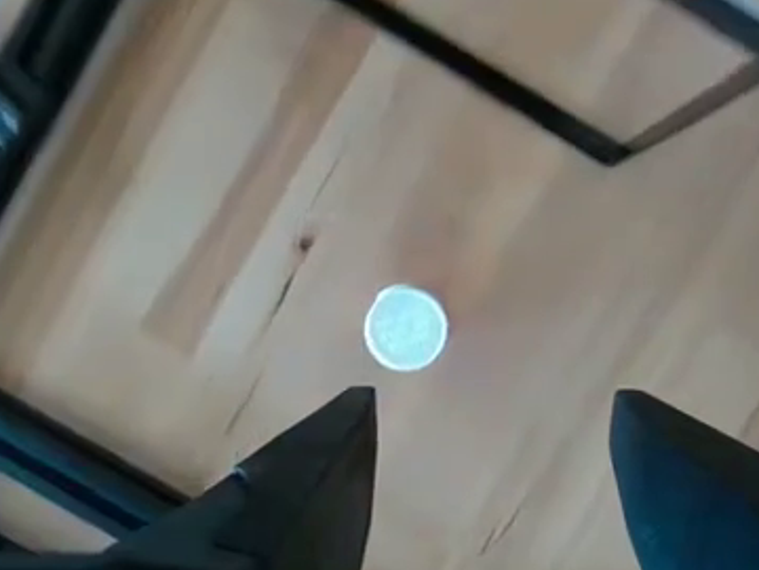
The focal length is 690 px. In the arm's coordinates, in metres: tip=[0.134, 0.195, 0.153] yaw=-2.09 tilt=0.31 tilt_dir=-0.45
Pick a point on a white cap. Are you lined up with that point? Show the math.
White cap: at (405, 317)
Spot straight below the gripper: (481, 332)
Error right in the picture: about -0.025 m
Error up in the picture: about 0.010 m
Picture right, in the arm's axes = (cos(yaw), sin(yaw)) = (cos(-2.09), sin(-2.09)) = (-0.496, -0.868)
Picture up, in the arm's axes = (-sin(yaw), cos(yaw)) = (0.868, -0.496)
Move = error right * picture right + error up * picture up = -0.025 * (-0.496, -0.868) + 0.010 * (0.868, -0.496) = (0.021, 0.017) m
New position = tip + move = (0.134, 0.195) + (0.021, 0.017) = (0.155, 0.212) m
Length of the move = sqrt(0.021^2 + 0.017^2) = 0.027 m
Lined up (within 0.02 m)? 0.027 >= 0.02, so no
